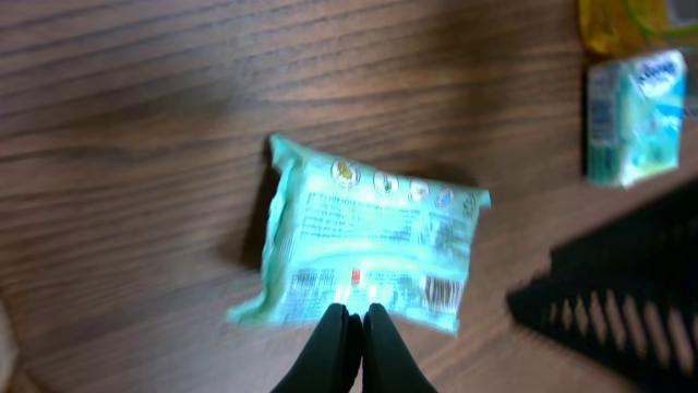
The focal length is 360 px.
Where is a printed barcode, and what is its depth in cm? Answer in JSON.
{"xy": [442, 289], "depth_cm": 17.4}
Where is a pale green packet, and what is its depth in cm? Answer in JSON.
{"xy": [372, 228], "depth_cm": 15.1}
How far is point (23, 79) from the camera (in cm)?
11.9
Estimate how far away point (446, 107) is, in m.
0.185
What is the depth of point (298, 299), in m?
0.141
